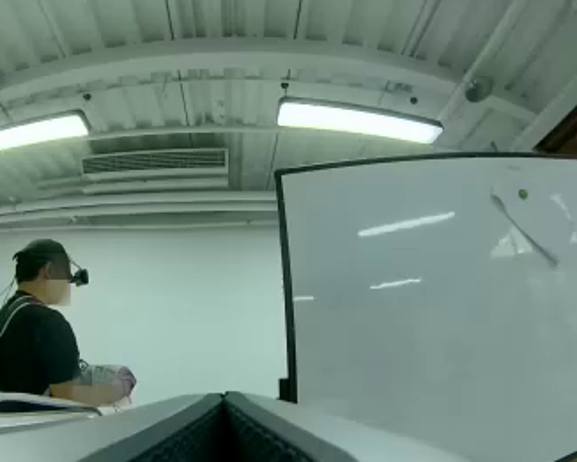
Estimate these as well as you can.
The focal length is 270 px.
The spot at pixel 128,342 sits 2.2 m from the camera.
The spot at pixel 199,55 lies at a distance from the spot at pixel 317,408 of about 1.7 m.
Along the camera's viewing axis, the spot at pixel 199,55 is 1.3 m out.
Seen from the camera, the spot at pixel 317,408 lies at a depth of 0.5 m.
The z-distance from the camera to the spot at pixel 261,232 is 2.9 m.
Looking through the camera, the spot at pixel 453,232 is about 0.7 m away.
